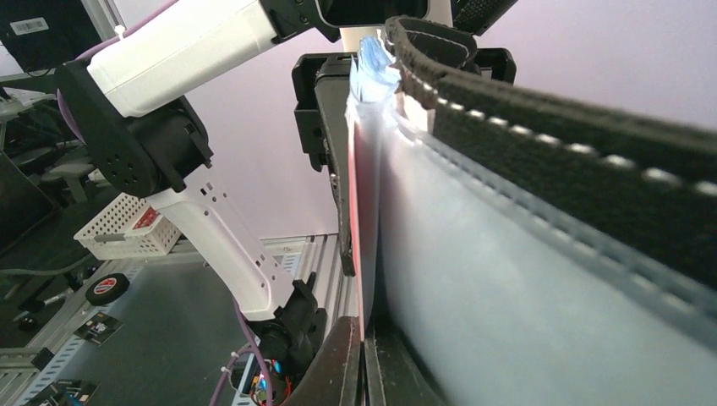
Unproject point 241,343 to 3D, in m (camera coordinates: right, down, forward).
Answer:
(-0.197, 0.228, 0.600)

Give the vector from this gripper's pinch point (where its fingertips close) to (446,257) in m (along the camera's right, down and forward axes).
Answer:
(0.017, -0.023, -0.018)

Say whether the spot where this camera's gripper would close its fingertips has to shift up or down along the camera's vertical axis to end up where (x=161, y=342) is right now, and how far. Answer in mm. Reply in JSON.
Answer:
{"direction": "down", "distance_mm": 204}

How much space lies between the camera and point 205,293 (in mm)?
716

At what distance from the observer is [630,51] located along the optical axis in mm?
553

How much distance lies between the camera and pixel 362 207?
0.092 metres

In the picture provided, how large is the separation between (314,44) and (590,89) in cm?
45.5

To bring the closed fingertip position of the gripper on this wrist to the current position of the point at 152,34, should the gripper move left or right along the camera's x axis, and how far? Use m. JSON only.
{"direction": "left", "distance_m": 0.157}

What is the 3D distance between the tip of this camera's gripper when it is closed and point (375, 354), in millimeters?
25

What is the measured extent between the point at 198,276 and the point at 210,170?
0.450m

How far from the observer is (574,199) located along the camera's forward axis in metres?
0.049

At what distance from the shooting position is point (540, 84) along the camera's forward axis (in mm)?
590

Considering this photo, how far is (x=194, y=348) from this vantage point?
1.994 feet

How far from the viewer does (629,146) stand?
0.134 ft

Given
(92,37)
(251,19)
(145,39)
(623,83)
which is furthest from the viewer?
(92,37)

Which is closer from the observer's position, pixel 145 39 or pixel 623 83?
pixel 145 39

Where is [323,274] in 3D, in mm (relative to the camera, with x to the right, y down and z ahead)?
(-71, 133, 708)

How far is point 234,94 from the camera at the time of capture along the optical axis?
0.644 metres

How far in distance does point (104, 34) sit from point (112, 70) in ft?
1.244

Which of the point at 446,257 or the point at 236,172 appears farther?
the point at 236,172

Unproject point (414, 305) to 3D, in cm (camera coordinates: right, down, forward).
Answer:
(1.3, 2.4, 8.8)

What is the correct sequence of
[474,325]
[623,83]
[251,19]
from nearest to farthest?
[474,325]
[251,19]
[623,83]

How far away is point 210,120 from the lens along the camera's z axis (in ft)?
2.203

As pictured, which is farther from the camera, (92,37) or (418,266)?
(92,37)

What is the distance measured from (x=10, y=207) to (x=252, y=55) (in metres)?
2.269

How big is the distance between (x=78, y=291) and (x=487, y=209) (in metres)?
0.984
